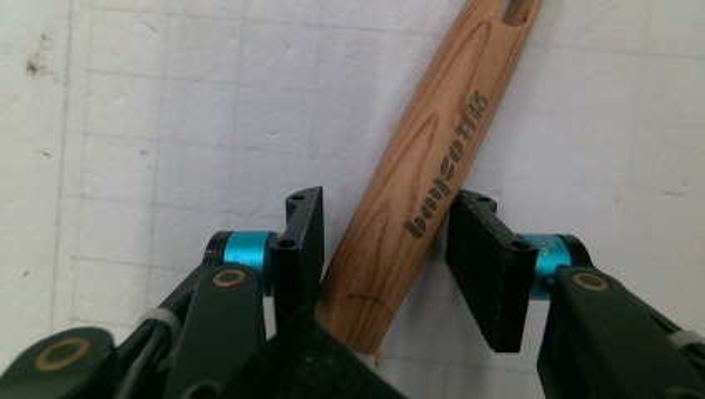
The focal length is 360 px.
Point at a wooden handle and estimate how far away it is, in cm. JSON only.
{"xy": [444, 123], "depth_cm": 8.8}
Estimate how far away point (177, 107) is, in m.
0.110
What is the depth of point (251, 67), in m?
0.109
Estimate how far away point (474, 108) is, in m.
0.090
